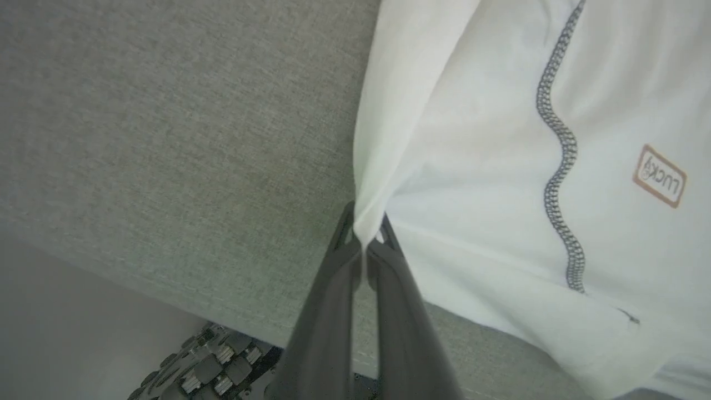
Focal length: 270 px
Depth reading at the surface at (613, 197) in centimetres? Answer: ~15.9 cm
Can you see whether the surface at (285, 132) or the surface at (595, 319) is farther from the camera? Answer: the surface at (595, 319)
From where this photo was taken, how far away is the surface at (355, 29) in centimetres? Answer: ~12.0 cm
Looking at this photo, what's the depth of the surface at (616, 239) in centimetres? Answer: ~16.4 cm
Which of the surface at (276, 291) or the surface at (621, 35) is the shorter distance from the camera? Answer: the surface at (276, 291)
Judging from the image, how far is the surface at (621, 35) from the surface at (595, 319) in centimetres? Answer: ~17.8 cm
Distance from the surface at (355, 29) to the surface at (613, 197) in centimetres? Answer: ~17.9 cm
